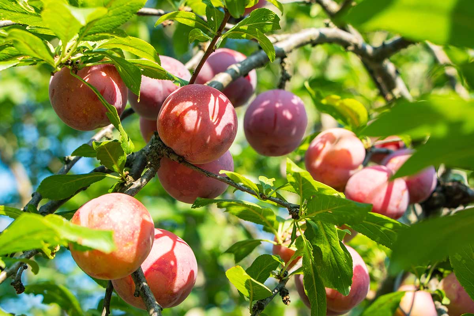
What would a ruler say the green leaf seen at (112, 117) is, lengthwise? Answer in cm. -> 6.0
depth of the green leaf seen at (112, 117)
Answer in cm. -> 39.3
